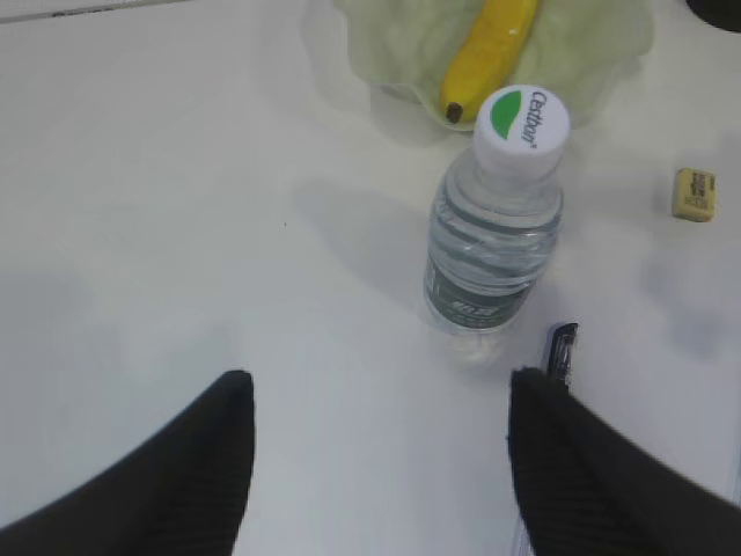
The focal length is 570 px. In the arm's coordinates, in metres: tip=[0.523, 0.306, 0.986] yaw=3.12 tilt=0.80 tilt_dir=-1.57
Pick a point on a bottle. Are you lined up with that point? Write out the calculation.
Bottle: pixel (497, 221)
Where the gripper would land if it went straight down: (382, 480)
Gap right in the image ≈ 0.047 m
Gap up in the image ≈ 0.089 m
Image right, in the arm's axes = (cos(yaw), sin(yaw)) = (cos(3.12), sin(3.12)) = (-1.000, 0.022)
Image up, in the arm's axes = (-sin(yaw), cos(yaw)) = (-0.022, -1.000)
Move = gap right · image right + gap up · image up = 0.047 · (-1.000, 0.022) + 0.089 · (-0.022, -1.000) = (-0.049, -0.088) m
Goal = tip + move = (0.523, 0.306) + (-0.049, -0.088) = (0.474, 0.218) m
Length of the move = √((-0.049)² + (-0.088)²) = 0.101 m
Lined up (within 0.02 m)? 0.101 ≥ 0.02, so no
